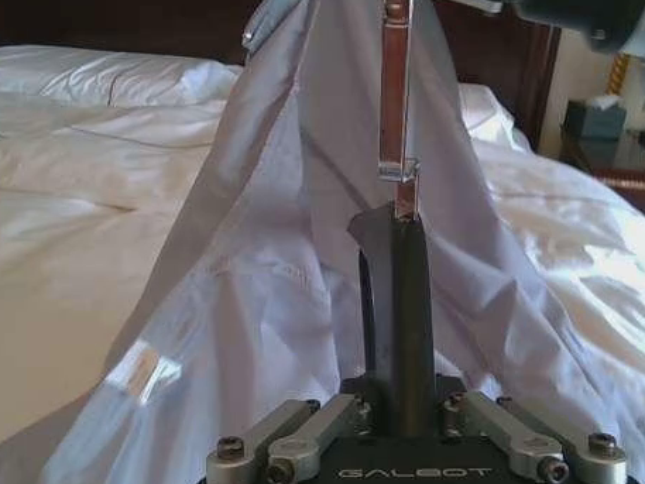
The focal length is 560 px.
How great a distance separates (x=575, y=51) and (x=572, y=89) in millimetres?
112

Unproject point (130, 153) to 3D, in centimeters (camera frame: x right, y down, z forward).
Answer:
(-33.0, -15.3, 99.5)

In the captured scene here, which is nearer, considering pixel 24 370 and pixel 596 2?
pixel 596 2

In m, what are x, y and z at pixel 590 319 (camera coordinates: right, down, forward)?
(0.333, 0.096, 0.662)

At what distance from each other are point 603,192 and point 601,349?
42.2 centimetres

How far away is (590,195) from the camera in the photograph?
912 millimetres

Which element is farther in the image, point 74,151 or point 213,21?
point 213,21

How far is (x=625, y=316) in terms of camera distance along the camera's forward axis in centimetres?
67.0

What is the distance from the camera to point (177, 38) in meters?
1.855

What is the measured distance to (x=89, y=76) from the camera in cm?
160.3

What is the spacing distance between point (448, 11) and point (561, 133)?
0.497m

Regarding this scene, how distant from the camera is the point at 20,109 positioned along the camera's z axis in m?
1.281

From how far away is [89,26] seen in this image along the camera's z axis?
189.4cm

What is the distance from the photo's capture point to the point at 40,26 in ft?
6.316

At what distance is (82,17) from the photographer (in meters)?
1.887

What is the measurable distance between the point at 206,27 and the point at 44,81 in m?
0.514

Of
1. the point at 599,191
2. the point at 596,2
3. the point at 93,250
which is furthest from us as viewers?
the point at 599,191
